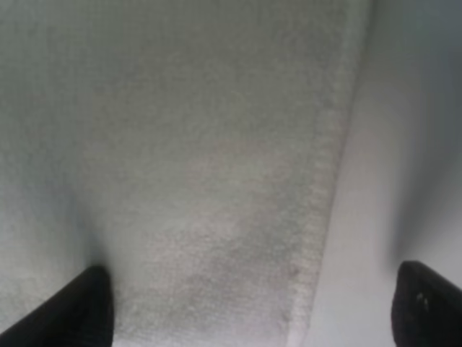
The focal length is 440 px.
In gripper terms, how much left/right and up/down until the tool tip points at the towel at (180, 145)?
A. 1.7 cm to the left, 4.0 cm down
B. 1.7 cm to the left, 4.0 cm up
B. 1.7 cm to the left, 4.0 cm up
At what distance from the camera does the towel at (180, 145) appear?
A. 2.9 cm
B. 5.6 cm
C. 1.5 cm
D. 10.9 cm
D. 10.9 cm
